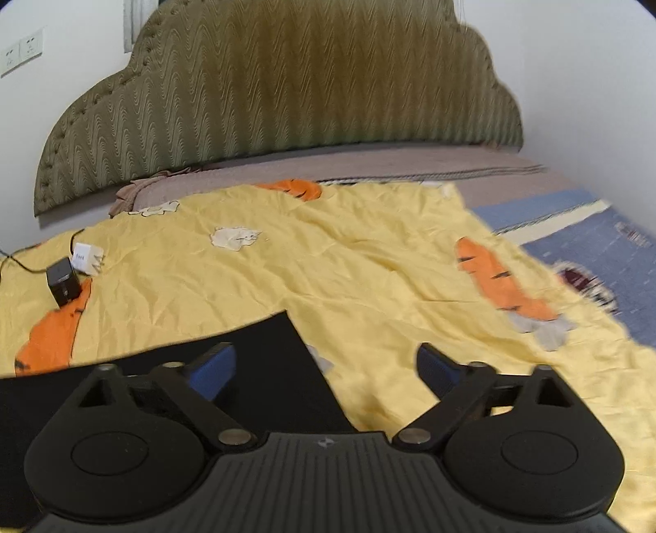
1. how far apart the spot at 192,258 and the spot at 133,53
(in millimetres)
701 millimetres.
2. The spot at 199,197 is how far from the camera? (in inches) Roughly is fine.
20 inches.
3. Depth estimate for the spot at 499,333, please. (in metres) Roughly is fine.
0.25 metres.
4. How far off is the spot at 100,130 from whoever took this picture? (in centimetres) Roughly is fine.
59 centimetres.
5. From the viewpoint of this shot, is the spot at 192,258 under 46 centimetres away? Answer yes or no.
Yes.
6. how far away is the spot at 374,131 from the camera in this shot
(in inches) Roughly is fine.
38 inches.
